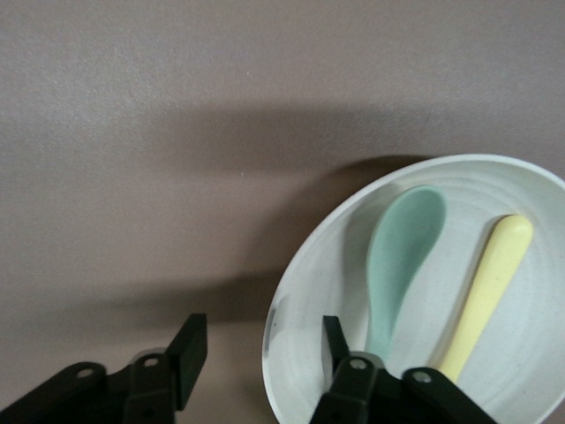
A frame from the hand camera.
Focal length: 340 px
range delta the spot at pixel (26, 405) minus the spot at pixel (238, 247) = -82 mm.
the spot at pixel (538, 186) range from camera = 182 mm.
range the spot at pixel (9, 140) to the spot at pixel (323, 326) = 159 mm.
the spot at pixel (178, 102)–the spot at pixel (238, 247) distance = 76 mm.
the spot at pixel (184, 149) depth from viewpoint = 160 mm.
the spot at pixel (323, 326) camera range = 150 mm.
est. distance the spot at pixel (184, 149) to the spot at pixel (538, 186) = 185 mm.
